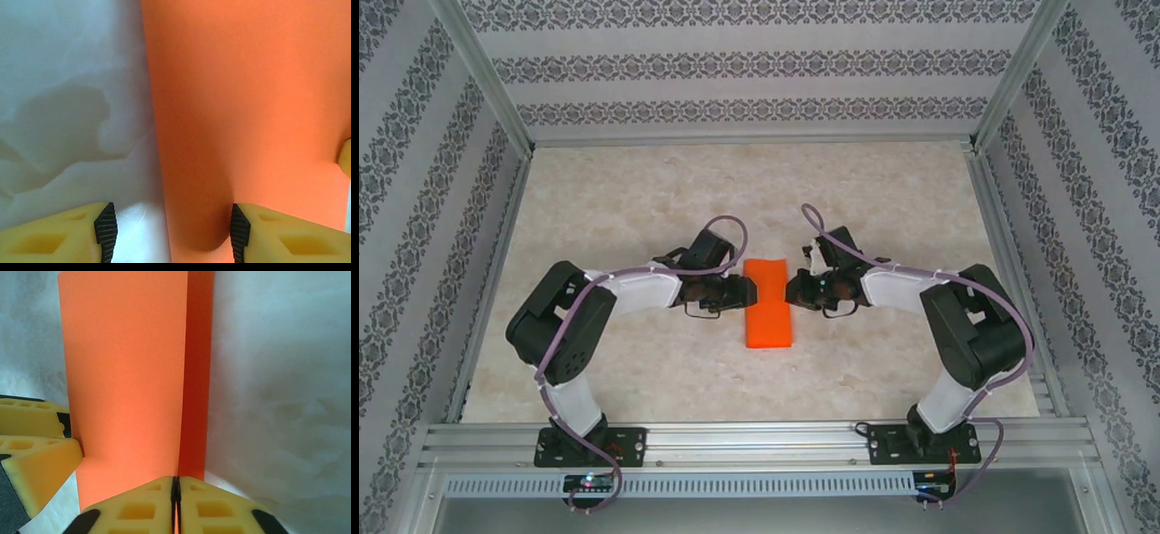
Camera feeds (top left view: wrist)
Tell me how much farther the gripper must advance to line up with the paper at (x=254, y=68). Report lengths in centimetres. 3.3 centimetres
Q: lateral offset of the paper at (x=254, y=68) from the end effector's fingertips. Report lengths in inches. 1.2 inches right
